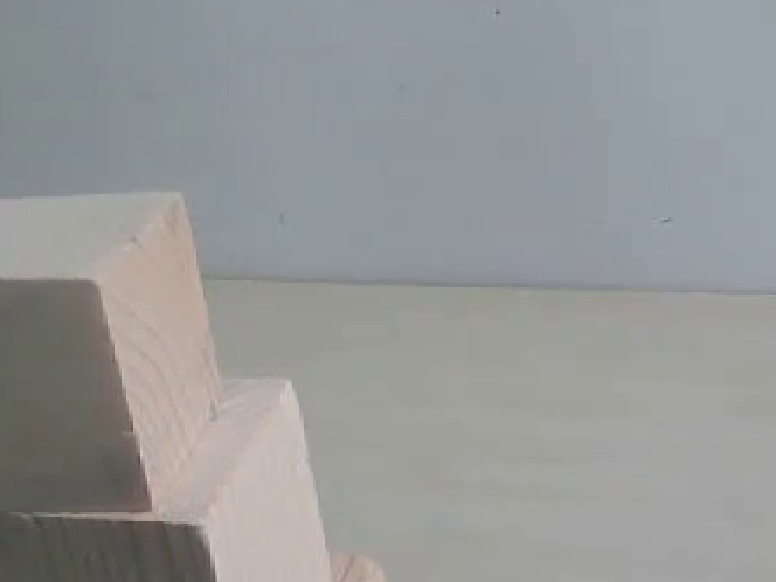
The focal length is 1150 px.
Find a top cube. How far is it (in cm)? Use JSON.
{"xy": [31, 333], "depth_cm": 16.2}
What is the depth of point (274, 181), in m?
0.72
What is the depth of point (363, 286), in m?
0.74
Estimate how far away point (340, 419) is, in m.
0.59
